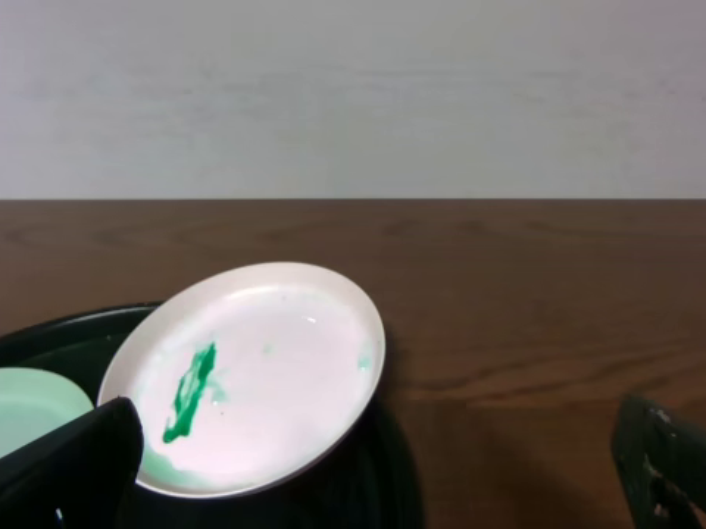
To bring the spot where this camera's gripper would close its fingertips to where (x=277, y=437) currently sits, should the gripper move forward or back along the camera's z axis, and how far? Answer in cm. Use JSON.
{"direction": "forward", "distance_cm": 19.0}

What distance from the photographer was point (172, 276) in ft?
1.522

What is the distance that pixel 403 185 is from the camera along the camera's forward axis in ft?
1.929

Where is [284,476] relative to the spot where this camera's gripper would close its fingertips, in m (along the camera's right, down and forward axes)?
(-0.037, 0.071, 0.143)

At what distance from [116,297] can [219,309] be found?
0.442 feet

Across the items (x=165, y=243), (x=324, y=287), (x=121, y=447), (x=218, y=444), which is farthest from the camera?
(x=165, y=243)

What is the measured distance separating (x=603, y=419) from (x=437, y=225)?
0.286 m

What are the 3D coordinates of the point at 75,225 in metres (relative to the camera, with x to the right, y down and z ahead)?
(-0.324, -0.046, 0.565)

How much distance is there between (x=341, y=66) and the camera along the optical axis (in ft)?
1.716

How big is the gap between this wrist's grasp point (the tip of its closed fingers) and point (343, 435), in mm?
168

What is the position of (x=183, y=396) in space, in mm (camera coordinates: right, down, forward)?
(-110, 86, 314)

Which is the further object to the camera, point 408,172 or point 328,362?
point 408,172

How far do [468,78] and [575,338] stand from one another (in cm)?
30.6

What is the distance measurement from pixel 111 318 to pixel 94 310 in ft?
0.048

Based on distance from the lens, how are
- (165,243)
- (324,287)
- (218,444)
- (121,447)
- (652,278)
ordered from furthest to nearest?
(165,243)
(652,278)
(324,287)
(218,444)
(121,447)

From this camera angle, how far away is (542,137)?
0.544m

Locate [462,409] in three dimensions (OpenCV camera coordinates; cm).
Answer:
(7.3, 9.6, 31.3)

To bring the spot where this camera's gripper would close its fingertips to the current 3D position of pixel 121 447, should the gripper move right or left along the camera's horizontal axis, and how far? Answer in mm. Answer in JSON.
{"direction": "left", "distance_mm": 46}

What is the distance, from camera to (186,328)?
1.152 feet

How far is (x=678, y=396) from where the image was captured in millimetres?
314

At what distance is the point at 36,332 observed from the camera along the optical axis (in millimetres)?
366

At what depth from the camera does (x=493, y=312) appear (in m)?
0.399

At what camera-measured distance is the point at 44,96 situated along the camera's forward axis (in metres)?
0.568

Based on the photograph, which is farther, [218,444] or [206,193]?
[206,193]

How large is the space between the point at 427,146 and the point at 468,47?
0.374 feet
